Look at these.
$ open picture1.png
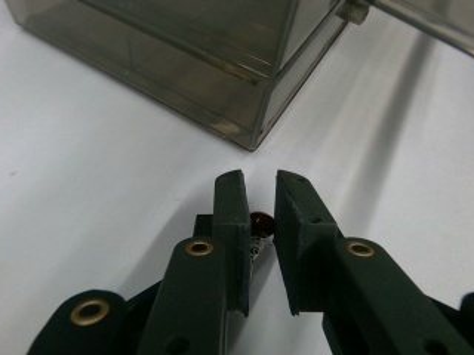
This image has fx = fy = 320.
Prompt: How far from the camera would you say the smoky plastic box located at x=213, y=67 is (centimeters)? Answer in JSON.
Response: {"estimate_cm": 10.9}

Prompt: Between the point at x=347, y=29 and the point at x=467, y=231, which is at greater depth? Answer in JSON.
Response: {"estimate": "point at x=347, y=29"}

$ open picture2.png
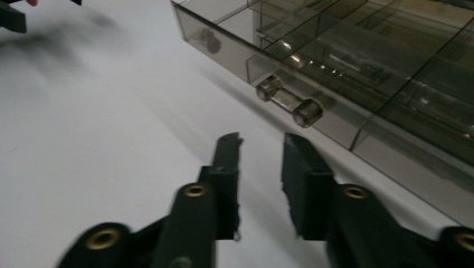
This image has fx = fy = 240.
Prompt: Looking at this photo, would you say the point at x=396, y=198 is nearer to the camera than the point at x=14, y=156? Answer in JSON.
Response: {"estimate": true}

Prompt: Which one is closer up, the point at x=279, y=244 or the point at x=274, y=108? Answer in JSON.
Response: {"estimate": "point at x=279, y=244"}

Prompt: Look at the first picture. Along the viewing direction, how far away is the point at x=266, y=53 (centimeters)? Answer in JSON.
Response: {"estimate_cm": 9.5}

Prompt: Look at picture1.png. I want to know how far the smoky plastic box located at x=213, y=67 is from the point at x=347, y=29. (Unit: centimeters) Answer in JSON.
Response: {"estimate_cm": 12.4}

